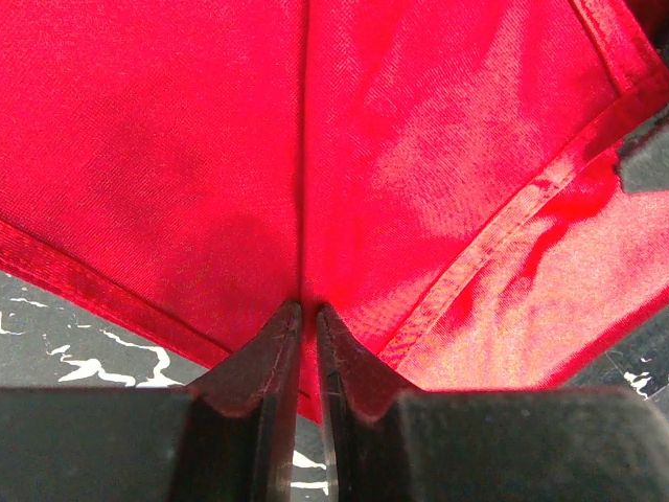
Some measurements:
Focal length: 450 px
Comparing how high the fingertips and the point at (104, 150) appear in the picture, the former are lower.
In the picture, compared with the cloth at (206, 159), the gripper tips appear lower.
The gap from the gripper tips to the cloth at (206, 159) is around 6 centimetres.
